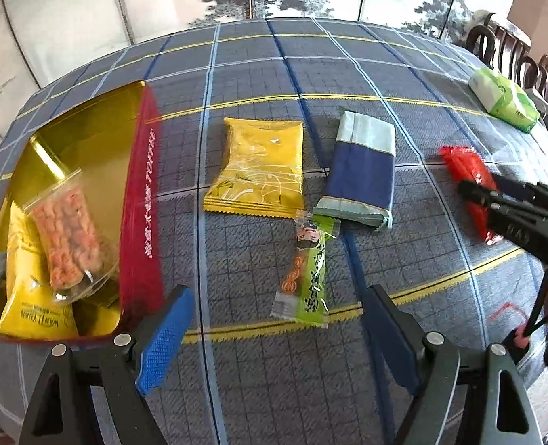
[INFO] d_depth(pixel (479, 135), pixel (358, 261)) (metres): 0.073
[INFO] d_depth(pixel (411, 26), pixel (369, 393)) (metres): 0.670
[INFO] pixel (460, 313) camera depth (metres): 0.138
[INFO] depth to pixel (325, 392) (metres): 0.120
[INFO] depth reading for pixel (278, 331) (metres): 0.141
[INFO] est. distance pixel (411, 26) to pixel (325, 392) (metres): 1.402
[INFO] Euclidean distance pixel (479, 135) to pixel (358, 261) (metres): 0.272
